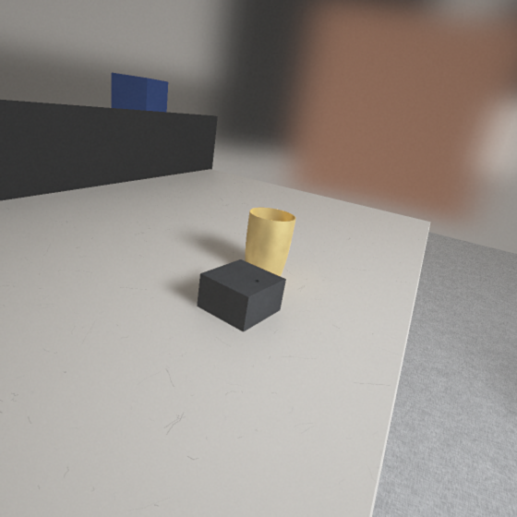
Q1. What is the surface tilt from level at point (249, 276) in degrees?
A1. 1

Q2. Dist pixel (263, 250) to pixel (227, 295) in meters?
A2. 0.171

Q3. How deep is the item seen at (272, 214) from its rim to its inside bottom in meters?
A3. 0.106

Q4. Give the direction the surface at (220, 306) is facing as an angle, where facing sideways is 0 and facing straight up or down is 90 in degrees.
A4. 0

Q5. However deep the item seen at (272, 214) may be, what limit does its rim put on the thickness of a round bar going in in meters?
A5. 0.083

